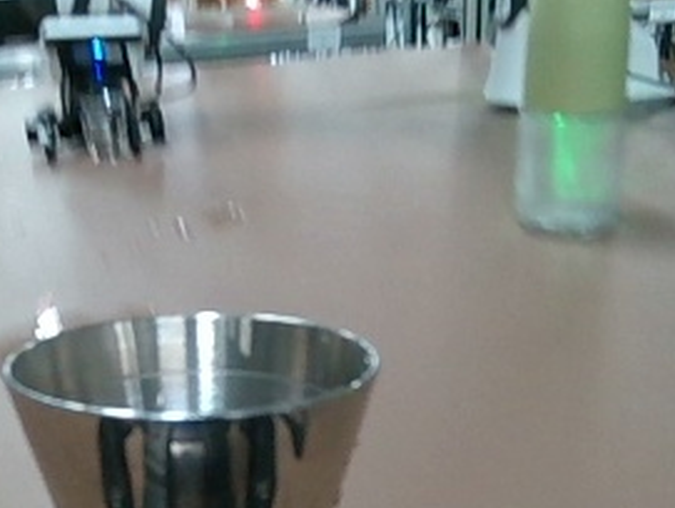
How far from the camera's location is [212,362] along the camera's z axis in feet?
0.470

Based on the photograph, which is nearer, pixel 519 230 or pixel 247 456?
pixel 247 456

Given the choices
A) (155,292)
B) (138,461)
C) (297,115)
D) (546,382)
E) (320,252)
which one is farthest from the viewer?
(297,115)

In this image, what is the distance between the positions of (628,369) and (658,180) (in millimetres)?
394

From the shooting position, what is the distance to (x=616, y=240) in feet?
2.307

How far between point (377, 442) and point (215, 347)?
0.297 m

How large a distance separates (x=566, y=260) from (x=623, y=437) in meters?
0.252

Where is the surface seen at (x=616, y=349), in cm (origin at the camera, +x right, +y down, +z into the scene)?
(14.7, 5.2, 52.1)

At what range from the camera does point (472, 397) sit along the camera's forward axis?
0.470 metres

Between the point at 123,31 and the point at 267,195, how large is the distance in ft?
1.194

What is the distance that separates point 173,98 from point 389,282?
2.881 feet

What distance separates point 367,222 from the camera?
0.766 metres

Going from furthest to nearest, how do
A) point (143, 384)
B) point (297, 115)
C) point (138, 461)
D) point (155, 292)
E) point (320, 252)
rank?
point (297, 115)
point (320, 252)
point (155, 292)
point (143, 384)
point (138, 461)

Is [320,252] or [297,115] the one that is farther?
[297,115]

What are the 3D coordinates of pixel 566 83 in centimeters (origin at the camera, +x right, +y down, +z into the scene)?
(15.4, -11.3, 68.7)

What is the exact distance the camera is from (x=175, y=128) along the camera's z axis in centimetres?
119.4

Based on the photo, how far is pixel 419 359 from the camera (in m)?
0.515

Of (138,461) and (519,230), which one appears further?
(519,230)

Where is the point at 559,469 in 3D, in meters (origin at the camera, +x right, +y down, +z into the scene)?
(0.092, 0.090, 0.403)

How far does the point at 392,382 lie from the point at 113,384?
1.178ft

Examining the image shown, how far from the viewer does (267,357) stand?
142 millimetres

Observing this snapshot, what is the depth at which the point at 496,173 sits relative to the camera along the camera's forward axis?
0.911 metres

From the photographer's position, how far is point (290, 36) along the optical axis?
2.386m
